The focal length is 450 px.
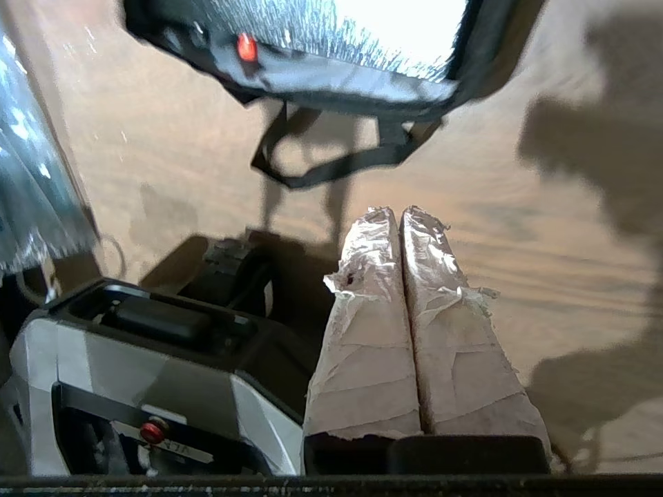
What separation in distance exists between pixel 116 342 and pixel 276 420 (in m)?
0.171

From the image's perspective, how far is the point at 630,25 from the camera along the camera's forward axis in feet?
1.251

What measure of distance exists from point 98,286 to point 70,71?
32.8 cm

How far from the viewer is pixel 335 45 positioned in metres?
0.323

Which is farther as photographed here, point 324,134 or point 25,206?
point 25,206

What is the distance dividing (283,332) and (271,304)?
0.156 meters

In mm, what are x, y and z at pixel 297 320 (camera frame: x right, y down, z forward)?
(-52, 110, 679)

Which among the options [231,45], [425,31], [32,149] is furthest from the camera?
[32,149]

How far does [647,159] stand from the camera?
421 millimetres

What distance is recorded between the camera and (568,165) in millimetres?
451

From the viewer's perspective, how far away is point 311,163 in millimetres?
559

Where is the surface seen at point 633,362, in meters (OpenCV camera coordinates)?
(0.377, 0.143, 0.527)

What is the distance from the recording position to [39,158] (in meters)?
0.699

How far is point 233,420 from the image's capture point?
1.410 ft

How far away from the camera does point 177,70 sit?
0.572 meters

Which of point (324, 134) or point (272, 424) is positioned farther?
point (324, 134)

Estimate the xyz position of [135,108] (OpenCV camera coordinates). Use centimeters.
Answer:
(-27.0, -19.2, 62.4)

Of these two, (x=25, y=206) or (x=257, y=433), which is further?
(x=25, y=206)

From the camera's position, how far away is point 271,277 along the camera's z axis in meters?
0.607

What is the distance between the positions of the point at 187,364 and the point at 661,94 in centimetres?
50.8

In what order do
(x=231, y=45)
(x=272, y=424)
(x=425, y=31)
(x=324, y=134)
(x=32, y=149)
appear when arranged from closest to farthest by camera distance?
(x=425, y=31) < (x=231, y=45) < (x=272, y=424) < (x=324, y=134) < (x=32, y=149)

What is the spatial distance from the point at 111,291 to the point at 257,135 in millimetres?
253

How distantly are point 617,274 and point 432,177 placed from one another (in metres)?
0.238
